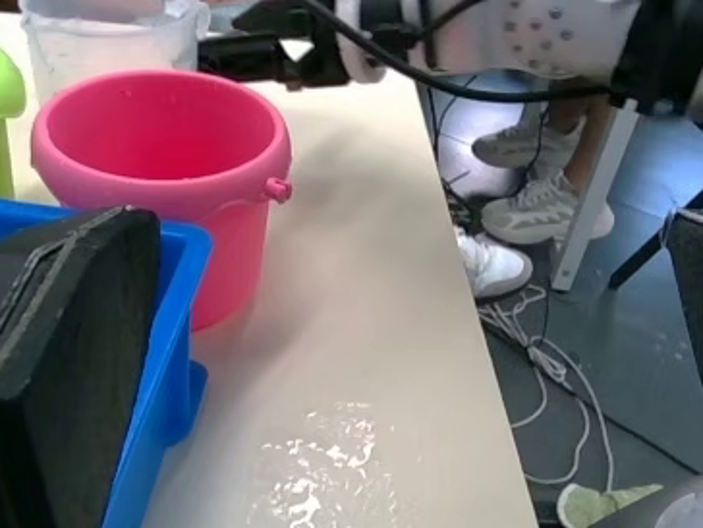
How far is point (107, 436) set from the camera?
0.08 metres

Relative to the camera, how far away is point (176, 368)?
0.916ft

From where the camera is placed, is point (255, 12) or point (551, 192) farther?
point (551, 192)

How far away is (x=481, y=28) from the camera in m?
0.42

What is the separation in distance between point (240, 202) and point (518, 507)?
0.17 meters

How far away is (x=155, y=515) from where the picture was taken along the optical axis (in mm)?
284

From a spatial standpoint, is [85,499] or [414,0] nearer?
[85,499]

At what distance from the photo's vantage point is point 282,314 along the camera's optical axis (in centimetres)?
38.4

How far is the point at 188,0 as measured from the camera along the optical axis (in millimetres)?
414

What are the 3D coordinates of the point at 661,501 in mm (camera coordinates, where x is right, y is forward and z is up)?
(170, 413, -131)

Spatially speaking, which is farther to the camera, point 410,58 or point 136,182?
point 410,58

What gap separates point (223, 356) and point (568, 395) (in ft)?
3.51

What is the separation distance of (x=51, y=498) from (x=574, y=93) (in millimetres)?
414

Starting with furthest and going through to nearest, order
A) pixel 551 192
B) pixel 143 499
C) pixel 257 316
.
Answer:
pixel 551 192
pixel 257 316
pixel 143 499

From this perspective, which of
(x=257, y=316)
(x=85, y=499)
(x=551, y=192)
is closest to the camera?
(x=85, y=499)

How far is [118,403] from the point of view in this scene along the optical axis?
0.268ft

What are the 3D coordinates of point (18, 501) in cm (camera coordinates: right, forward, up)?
(-2.7, 6.2, -1.9)

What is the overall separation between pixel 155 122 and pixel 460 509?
23.9 cm

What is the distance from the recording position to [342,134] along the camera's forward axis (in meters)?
0.51

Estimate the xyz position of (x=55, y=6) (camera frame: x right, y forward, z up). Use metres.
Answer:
(-0.164, 0.422, 0.142)

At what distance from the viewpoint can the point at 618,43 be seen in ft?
1.30

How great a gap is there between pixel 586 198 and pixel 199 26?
1107 mm

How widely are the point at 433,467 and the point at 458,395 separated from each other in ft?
0.15
